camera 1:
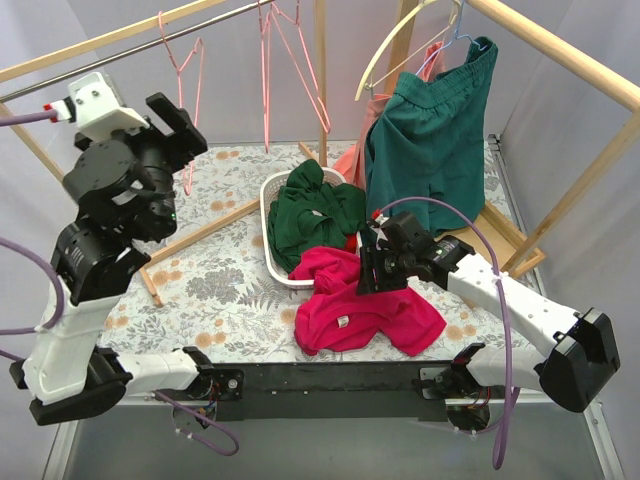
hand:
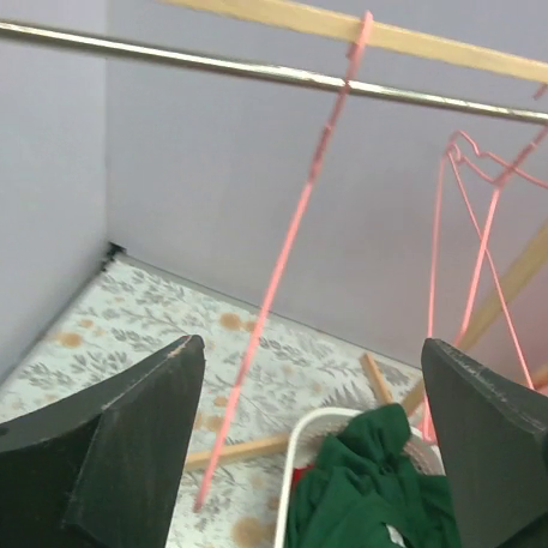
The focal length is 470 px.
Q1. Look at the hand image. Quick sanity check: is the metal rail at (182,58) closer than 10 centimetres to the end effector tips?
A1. No

